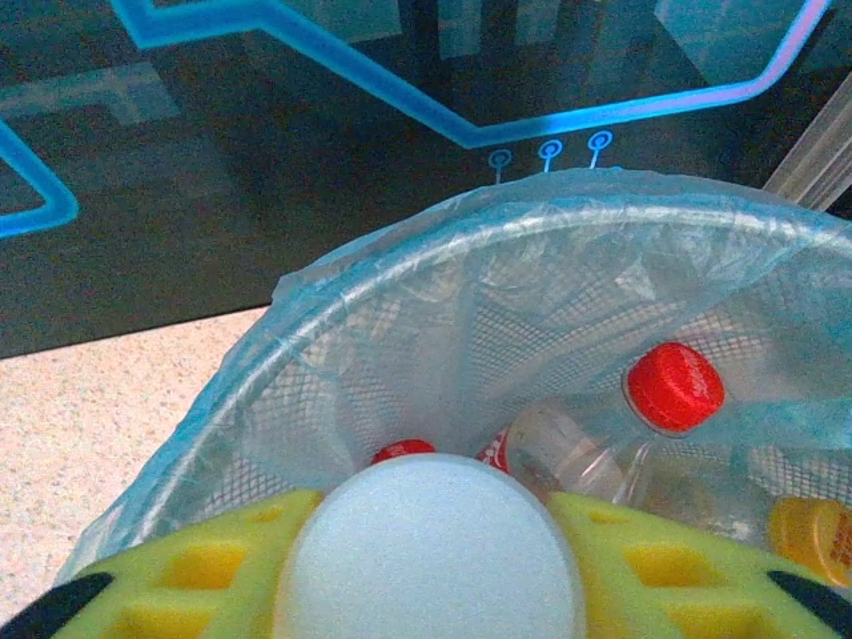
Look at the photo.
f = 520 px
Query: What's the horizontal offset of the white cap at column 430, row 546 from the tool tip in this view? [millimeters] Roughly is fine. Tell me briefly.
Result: Just about 1 mm to the left.
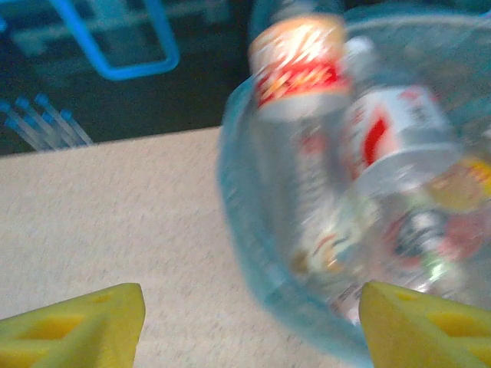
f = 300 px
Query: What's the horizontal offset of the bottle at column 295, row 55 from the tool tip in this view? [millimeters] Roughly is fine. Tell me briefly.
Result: Just about 26 mm to the right.
